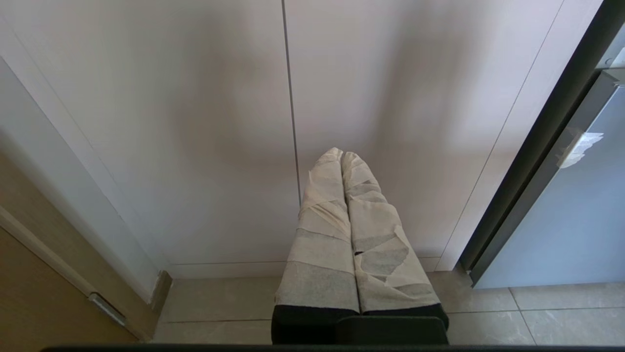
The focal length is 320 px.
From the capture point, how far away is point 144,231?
0.900m

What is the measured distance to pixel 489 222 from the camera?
93.7 centimetres

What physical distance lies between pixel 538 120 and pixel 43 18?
95.5cm

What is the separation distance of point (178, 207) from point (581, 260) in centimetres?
117.2

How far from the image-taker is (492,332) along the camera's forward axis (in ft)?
3.276

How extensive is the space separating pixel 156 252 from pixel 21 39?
2.101 feet

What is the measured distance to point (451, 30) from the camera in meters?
0.539

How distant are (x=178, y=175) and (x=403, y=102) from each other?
0.530m

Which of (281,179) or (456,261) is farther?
(456,261)

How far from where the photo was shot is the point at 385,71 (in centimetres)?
59.0

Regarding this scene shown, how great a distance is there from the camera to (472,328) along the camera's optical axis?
1.009m

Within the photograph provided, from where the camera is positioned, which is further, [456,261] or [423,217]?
[456,261]

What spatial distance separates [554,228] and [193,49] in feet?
3.109

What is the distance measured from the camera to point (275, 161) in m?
0.740

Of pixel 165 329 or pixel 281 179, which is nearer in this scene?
pixel 281 179

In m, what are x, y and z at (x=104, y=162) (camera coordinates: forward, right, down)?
(0.712, -0.459, -0.037)

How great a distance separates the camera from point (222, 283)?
1110 mm

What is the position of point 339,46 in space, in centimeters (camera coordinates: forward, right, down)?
(55.6, 4.9, -22.9)

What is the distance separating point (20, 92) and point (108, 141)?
155 mm

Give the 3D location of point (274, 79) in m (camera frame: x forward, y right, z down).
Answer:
(0.594, -0.068, -0.184)

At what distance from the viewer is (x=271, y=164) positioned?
2.450 ft

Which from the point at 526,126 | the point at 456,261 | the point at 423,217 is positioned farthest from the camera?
the point at 456,261

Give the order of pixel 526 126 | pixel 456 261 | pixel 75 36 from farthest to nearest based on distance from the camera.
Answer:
pixel 456 261
pixel 526 126
pixel 75 36
